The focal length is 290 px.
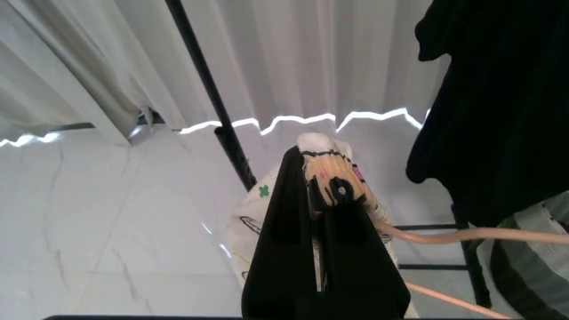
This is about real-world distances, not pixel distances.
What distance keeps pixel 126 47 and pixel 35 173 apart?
1079mm

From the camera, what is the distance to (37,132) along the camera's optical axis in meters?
1.865

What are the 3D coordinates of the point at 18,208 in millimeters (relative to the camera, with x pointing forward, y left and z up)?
(1588, 1476, -259)

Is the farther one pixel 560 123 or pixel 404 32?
pixel 404 32

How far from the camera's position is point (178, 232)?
1354mm

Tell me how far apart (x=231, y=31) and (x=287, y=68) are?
312mm

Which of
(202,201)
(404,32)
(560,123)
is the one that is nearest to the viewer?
(560,123)

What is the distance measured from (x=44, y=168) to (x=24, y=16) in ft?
3.062

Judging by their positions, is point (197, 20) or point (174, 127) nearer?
point (197, 20)

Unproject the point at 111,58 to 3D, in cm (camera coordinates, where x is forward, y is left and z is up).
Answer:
(134.1, 80.5, 48.7)

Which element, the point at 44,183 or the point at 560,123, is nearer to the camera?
the point at 560,123

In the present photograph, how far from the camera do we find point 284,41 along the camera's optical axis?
4.149 ft

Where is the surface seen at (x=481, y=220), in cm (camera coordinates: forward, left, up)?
(79.7, -55.1, -16.4)

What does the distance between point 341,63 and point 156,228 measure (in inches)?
46.10

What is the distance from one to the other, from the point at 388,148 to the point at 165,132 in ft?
4.181

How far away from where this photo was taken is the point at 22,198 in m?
1.620

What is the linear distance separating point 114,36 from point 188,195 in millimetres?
788

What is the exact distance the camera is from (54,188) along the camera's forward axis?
1.628m

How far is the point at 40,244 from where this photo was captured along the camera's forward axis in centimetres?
143.3

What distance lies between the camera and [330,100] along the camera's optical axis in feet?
4.943

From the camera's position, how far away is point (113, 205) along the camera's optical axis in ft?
4.899

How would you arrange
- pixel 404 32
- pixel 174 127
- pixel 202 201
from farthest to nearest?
pixel 174 127
pixel 202 201
pixel 404 32

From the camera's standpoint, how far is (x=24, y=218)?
1542 millimetres
